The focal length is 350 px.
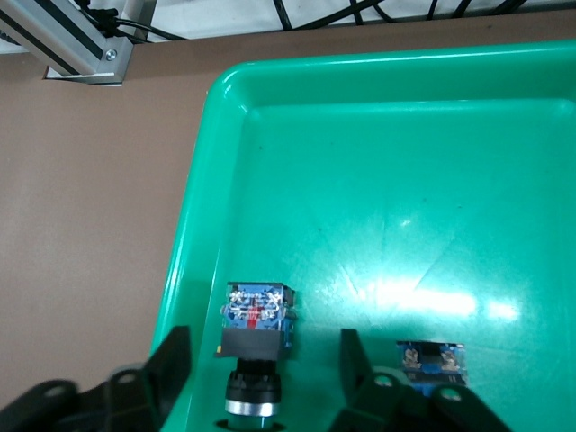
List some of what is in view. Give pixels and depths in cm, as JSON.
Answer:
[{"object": "button", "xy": [257, 319], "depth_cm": 18.5}]

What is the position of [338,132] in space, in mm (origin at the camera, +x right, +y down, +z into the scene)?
(33, -57, 236)

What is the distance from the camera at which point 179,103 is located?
279 millimetres

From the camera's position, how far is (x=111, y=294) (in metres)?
0.245

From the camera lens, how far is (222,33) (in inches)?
11.55

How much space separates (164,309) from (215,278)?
3.8 cm

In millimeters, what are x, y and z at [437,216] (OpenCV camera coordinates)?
(87, -1, 204)

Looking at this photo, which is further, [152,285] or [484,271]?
[152,285]

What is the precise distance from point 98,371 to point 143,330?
0.134 ft

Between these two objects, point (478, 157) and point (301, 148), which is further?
point (301, 148)

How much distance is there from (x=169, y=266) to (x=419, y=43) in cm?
22.4

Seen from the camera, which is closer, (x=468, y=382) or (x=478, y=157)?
(x=468, y=382)

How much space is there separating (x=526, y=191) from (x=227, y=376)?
20.5 cm

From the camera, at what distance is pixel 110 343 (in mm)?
235

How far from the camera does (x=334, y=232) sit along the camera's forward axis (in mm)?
217

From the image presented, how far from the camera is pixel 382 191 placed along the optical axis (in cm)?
21.7

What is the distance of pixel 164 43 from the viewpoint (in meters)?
0.303

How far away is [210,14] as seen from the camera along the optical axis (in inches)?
11.96
